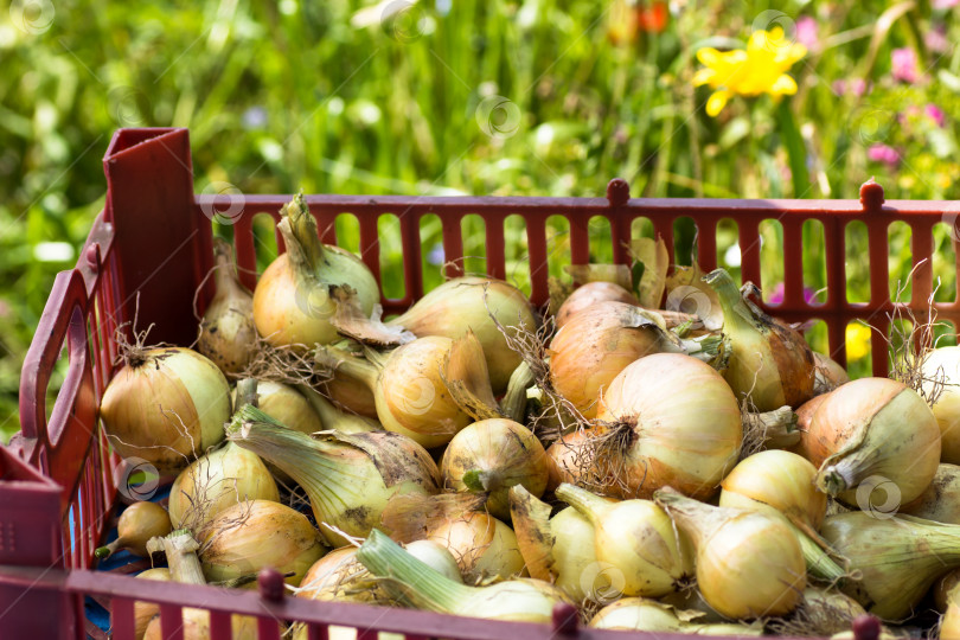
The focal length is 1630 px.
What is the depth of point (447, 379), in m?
0.823
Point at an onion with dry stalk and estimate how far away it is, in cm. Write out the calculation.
Position in the image: (339, 468)
Opposite edges: (228, 433), (434, 492)
Apparent span = √((434 − 228)² + (492 − 433)²) = 214 px
True span ≈ 10.5 cm
Distance = focal length × true span ÷ apparent span = 1630 × 10.5 ÷ 214 = 80.0 cm
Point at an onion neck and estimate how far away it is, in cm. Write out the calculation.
Position in the image: (411, 575)
Opposite edges: (363, 544), (459, 605)
Apparent span = √((459 − 363)² + (605 − 544)²) = 114 px
True span ≈ 4.9 cm
Distance = focal length × true span ÷ apparent span = 1630 × 4.9 ÷ 114 = 70.1 cm
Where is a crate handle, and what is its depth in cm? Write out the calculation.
Position in the image: (46, 357)
Opposite edges: (32, 461), (75, 269)
Apparent span = √((75 − 32)² + (461 − 269)²) = 197 px
True span ≈ 9.5 cm
Distance = focal length × true span ÷ apparent span = 1630 × 9.5 ÷ 197 = 78.6 cm
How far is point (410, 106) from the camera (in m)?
1.528
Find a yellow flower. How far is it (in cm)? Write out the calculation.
Position in the image: (749, 69)
Opposite edges: (695, 85), (806, 49)
Apparent span = √((806 − 695)² + (85 − 49)²) = 117 px
True span ≈ 7.9 cm
Distance = focal length × true span ÷ apparent span = 1630 × 7.9 ÷ 117 = 110.1 cm
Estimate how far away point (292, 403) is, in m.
0.877
